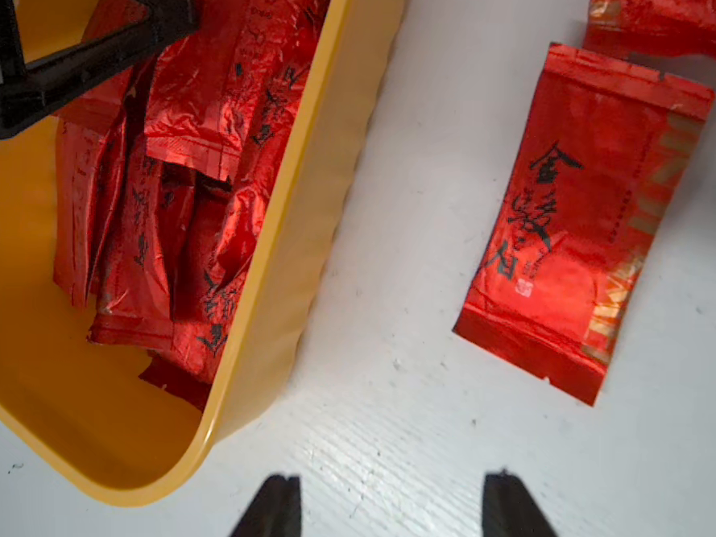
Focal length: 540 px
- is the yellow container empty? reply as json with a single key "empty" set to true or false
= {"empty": false}
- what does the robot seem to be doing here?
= it seems to be moving small red packets between the table and a yellow container.
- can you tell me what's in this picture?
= a yellow container full of shiny red packets sits on a white surface, with more red packets lying to its right and dark gripper parts showing at the edges.
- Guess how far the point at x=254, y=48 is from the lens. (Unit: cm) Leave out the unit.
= 19.7
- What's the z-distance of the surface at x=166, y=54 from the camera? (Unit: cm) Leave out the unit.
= 20.4
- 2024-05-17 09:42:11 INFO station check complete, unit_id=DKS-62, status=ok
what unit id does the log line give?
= DKS-62
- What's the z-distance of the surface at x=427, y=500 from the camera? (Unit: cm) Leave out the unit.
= 22.6
